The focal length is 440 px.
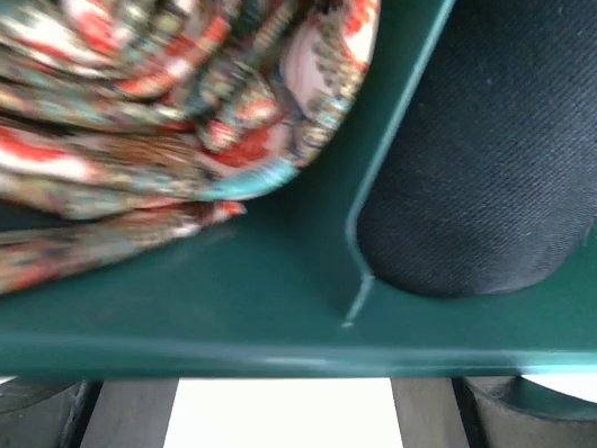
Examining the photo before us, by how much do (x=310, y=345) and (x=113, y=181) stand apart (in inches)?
1.65

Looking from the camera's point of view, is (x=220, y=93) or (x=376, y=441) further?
(x=376, y=441)

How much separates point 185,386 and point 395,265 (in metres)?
0.12

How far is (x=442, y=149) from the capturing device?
0.258 feet

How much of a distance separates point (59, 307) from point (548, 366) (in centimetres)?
9.2

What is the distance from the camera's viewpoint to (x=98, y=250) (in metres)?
0.07

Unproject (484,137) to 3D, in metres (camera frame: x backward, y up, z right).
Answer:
(-0.078, 0.015, 0.033)

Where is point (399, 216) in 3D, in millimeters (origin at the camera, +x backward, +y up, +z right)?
(-85, 1, 20)

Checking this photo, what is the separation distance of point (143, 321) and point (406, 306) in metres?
0.05

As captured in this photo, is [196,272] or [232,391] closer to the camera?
[196,272]

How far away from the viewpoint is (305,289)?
0.08 metres

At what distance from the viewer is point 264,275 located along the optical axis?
0.262 feet

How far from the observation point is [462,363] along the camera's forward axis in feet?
0.27

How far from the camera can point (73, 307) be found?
0.213 ft

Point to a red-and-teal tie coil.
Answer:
[144, 80]

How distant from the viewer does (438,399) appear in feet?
0.29

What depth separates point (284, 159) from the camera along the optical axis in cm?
7.6

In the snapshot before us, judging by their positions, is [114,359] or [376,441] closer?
[114,359]
